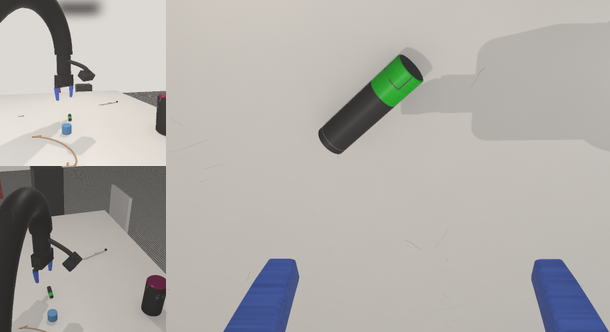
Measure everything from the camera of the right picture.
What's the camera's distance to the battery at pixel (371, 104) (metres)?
0.176 m

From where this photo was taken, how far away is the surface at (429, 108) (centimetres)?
19.2 cm

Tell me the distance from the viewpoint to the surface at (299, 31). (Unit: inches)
6.9 in

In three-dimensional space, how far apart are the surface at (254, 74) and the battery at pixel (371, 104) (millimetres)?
52 mm

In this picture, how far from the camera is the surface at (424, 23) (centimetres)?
17.0 cm

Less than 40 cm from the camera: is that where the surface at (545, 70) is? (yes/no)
Yes

